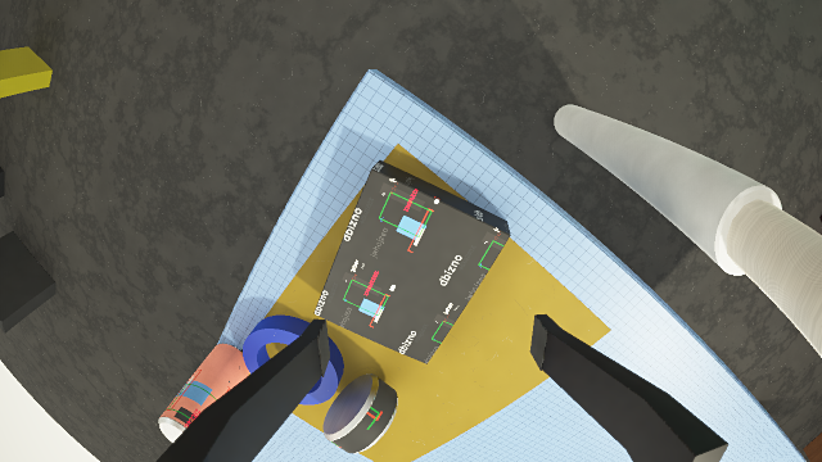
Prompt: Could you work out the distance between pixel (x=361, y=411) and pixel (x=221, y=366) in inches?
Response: 6.8 inches.

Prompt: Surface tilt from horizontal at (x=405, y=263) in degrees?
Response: 0°.

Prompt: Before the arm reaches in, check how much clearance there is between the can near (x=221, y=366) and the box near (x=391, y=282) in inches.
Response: 5.8 inches.

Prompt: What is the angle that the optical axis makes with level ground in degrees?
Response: 65°.

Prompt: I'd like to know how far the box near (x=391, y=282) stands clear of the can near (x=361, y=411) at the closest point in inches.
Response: 1.8 inches.

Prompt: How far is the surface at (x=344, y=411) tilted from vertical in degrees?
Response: 0°.

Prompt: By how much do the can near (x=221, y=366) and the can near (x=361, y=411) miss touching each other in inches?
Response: 4.3 inches.

